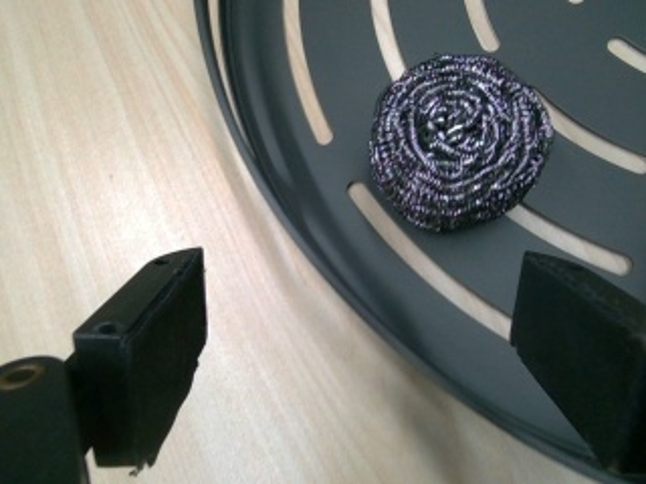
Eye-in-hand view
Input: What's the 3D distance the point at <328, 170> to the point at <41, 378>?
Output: About 13.9 cm.
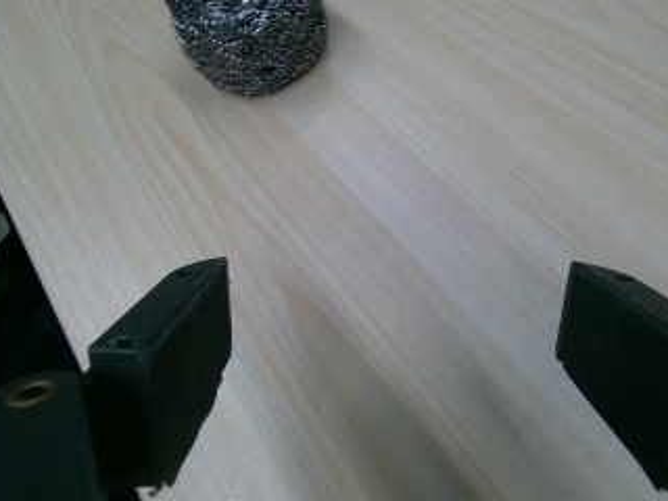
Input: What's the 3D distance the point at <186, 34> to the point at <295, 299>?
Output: About 10.6 cm.
